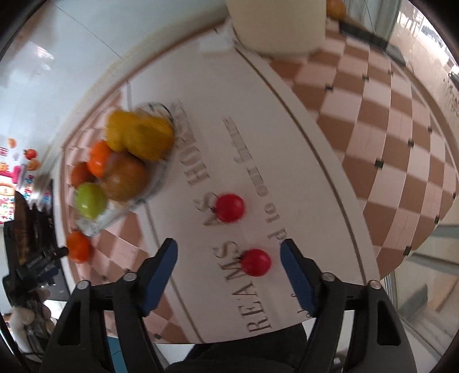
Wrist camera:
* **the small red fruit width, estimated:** 3.1 cm.
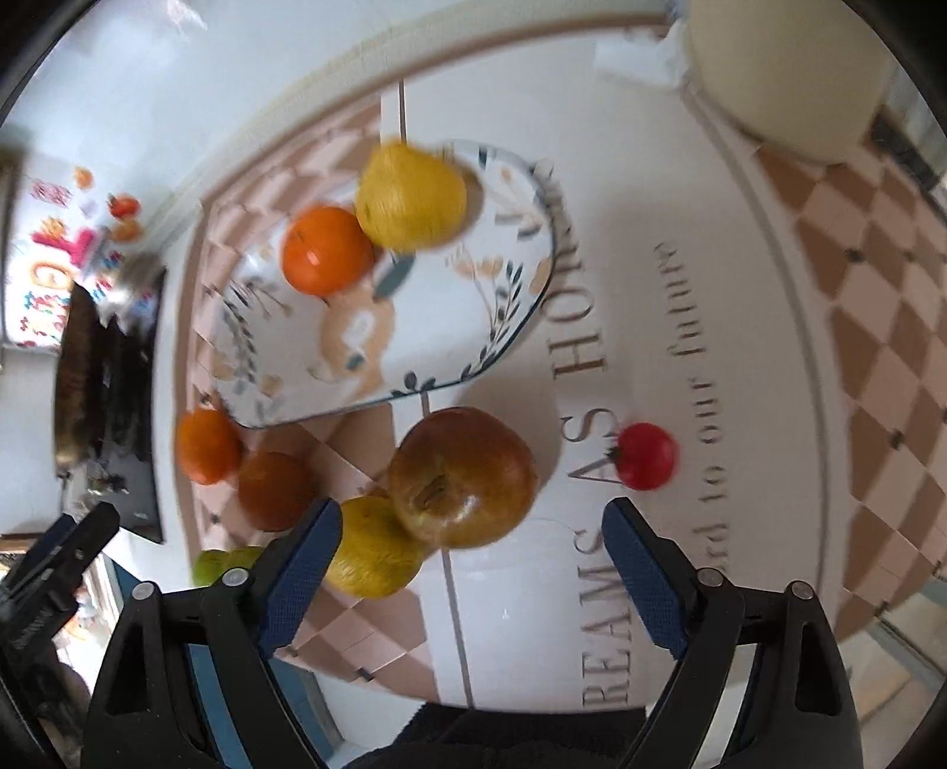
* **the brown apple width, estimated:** 6.3 cm.
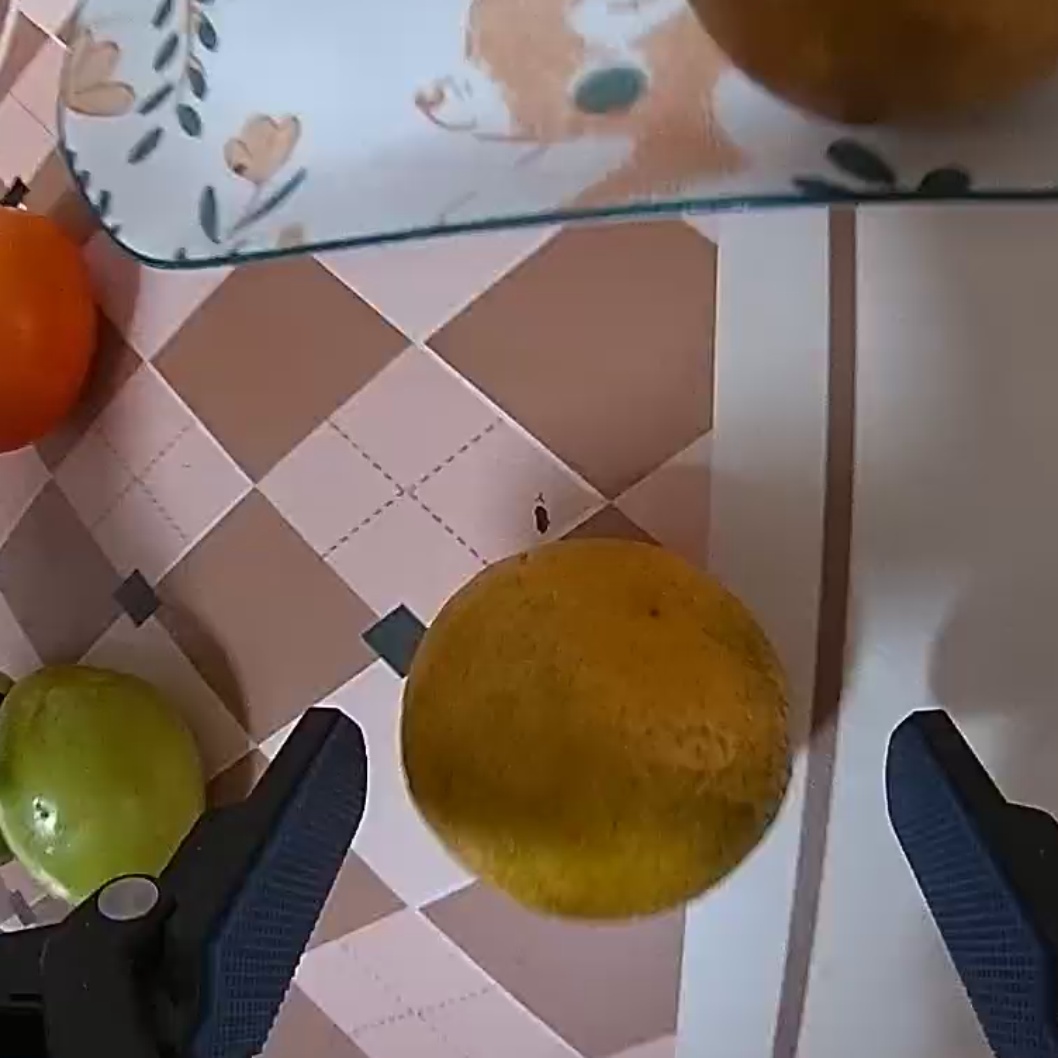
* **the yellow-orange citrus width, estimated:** 5.3 cm.
